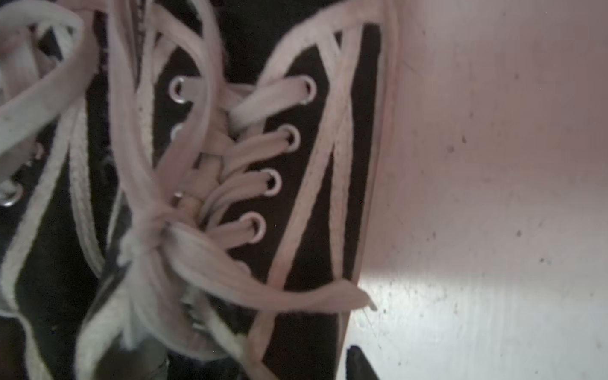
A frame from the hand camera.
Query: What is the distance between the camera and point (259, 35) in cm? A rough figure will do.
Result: Looks like 9 centimeters.
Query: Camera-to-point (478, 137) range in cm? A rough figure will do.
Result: About 12 centimeters.
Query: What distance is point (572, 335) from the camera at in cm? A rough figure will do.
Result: About 13 centimeters from the camera.
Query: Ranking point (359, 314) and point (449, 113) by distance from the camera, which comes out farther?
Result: Point (359, 314) is the farther one.
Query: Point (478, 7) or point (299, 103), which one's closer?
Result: The nearer one is point (299, 103).
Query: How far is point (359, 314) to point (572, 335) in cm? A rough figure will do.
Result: I'd say 9 centimeters.
